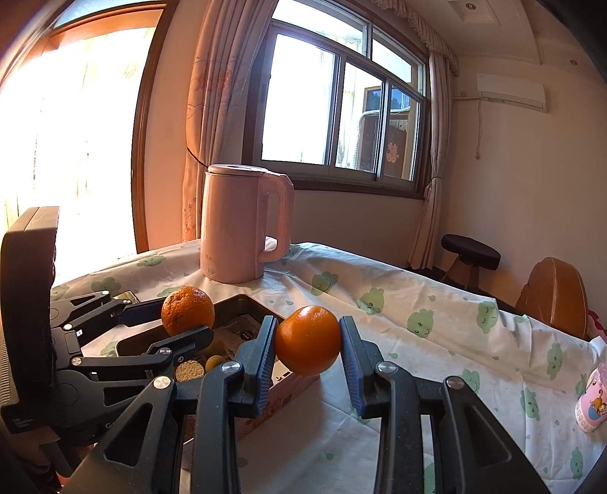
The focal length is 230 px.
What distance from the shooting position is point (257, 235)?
426 mm

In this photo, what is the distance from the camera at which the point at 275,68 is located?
987mm

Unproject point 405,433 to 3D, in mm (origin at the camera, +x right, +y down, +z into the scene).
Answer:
(26, 45, 44)

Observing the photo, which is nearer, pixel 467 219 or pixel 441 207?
pixel 467 219

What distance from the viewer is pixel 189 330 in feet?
0.484

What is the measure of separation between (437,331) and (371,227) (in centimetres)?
154.5

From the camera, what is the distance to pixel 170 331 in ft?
0.491

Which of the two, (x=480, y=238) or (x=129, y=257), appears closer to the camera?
(x=129, y=257)

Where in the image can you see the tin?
(243,304)

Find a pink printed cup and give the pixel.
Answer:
[594,399]

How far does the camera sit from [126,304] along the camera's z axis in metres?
0.145

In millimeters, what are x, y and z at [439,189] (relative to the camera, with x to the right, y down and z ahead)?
(1317, -707, 1944)

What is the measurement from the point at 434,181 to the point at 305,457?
2352 millimetres

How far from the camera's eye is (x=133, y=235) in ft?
2.930

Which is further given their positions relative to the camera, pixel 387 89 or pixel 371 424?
pixel 387 89

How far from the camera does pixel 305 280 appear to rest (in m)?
0.438

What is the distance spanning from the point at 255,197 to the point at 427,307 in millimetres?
348

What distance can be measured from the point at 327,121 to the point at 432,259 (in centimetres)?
170.5

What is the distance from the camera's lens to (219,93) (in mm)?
746
